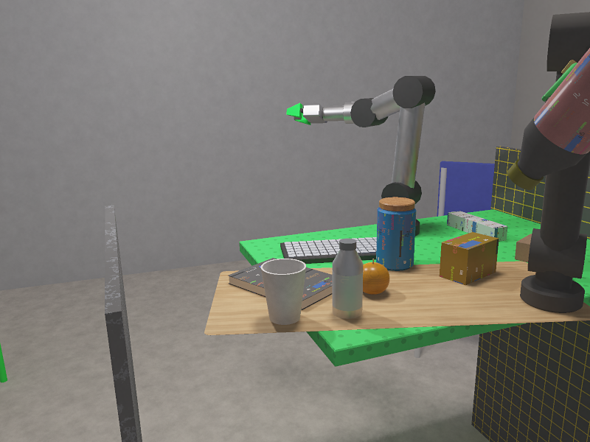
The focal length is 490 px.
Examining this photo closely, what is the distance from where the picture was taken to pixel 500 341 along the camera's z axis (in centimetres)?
162.8

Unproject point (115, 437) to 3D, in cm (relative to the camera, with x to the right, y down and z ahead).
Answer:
(-65.0, 78.6, 178.7)

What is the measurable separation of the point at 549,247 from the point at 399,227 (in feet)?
0.959

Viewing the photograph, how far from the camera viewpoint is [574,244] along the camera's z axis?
855 mm

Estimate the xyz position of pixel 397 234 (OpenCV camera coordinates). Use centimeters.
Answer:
(22.0, 2.9, 105.8)

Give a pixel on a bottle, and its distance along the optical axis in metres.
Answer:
(557, 130), 0.423 metres

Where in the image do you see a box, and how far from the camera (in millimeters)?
(468, 258), 987 millimeters

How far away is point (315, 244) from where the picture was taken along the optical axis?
1235mm

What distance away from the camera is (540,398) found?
1489 millimetres

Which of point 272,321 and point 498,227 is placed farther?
point 498,227

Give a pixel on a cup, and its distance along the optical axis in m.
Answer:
(284, 289), 0.826 m

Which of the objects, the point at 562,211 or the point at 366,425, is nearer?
the point at 562,211

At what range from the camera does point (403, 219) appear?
104.9 centimetres

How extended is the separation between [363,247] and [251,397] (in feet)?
3.595

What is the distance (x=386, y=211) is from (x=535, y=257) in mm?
306

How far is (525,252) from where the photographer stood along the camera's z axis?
3.678ft

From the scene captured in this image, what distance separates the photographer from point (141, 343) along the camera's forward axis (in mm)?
2442

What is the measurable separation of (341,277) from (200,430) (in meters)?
1.253

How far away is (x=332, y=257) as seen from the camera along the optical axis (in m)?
1.143

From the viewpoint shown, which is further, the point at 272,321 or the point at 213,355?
the point at 213,355
